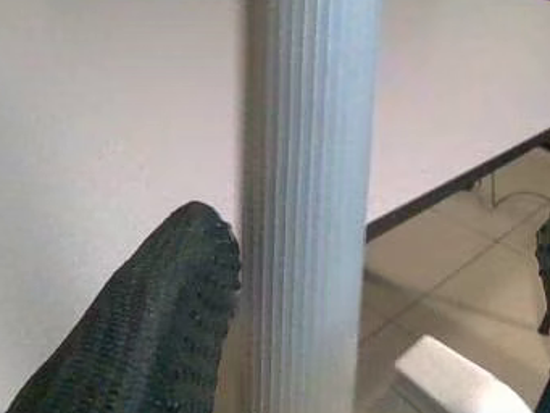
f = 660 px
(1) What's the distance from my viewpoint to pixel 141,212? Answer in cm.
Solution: 37.9
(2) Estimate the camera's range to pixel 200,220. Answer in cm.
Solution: 9.0
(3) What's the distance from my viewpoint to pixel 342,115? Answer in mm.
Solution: 98
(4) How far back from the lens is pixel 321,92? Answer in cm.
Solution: 9.6
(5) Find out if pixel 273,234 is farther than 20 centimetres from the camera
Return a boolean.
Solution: False
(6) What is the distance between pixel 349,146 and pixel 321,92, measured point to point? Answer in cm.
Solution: 1.0
